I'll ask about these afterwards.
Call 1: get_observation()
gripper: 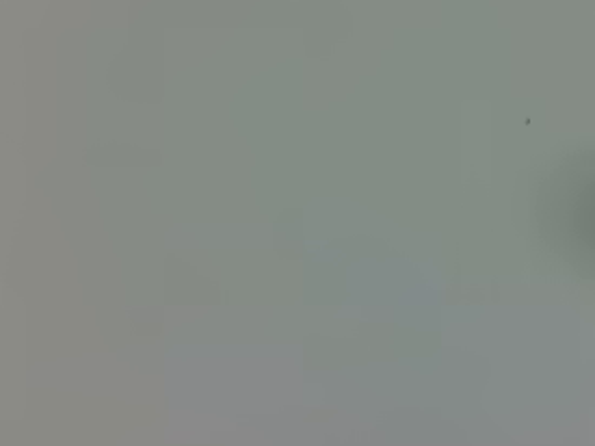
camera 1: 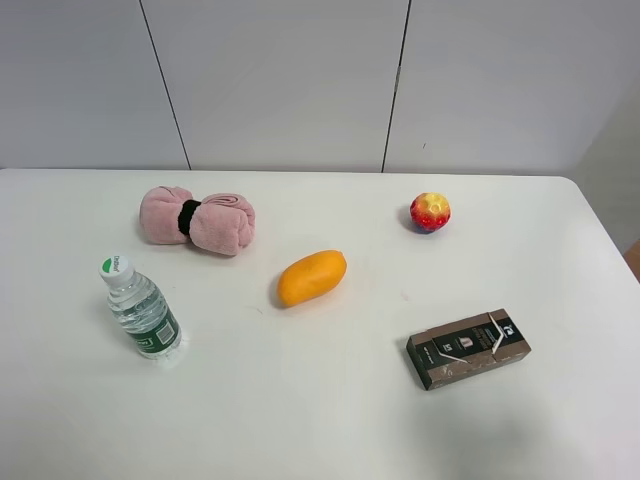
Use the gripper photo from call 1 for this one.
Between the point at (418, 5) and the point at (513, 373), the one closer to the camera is the point at (513, 373).
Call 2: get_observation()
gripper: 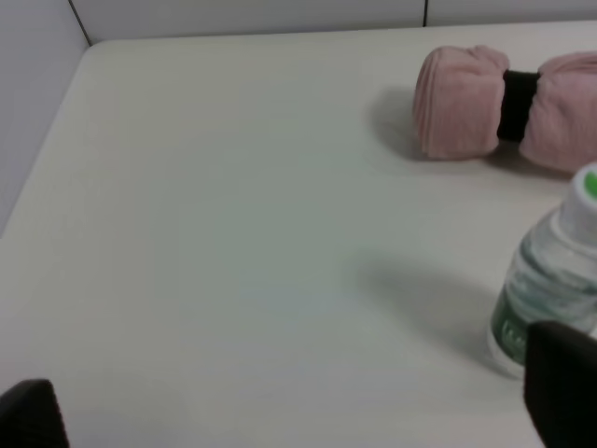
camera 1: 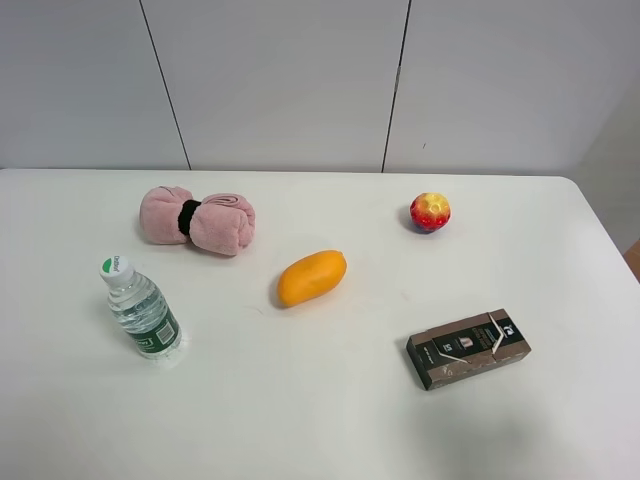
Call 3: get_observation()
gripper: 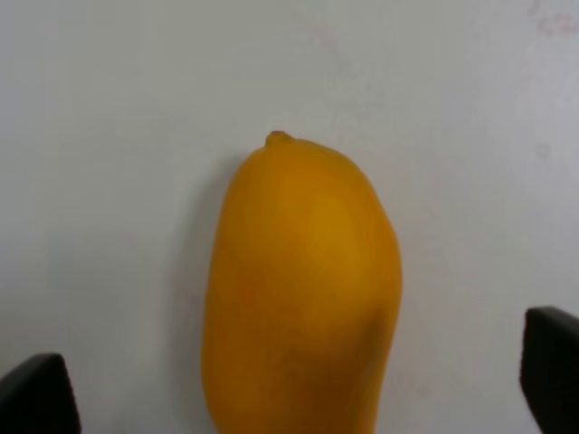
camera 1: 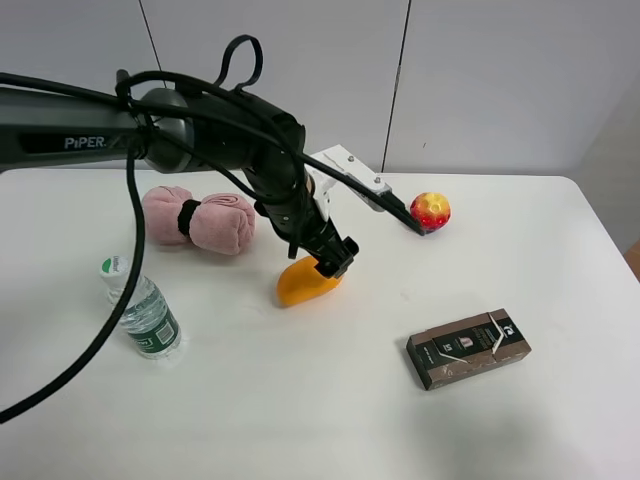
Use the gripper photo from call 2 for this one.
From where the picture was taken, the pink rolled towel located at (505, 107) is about 504 mm away.
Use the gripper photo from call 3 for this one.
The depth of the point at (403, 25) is 220 mm.
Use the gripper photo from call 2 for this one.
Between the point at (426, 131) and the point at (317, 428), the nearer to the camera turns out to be the point at (317, 428).
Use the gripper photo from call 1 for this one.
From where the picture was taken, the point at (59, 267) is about 493 mm away.
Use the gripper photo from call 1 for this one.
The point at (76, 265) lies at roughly 492 mm from the camera.
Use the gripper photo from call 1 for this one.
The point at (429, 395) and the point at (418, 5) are 181 mm apart.
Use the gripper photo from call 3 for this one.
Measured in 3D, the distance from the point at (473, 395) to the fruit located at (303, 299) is 98 mm.
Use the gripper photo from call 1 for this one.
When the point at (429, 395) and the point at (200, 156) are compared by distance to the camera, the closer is the point at (429, 395).
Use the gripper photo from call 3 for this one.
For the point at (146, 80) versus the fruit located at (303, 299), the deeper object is the point at (146, 80).
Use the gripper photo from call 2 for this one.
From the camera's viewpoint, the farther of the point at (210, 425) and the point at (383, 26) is the point at (383, 26).
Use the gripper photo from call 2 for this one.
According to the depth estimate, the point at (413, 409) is 415 mm from the camera.
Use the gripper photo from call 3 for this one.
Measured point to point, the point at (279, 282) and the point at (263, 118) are 85 mm apart.
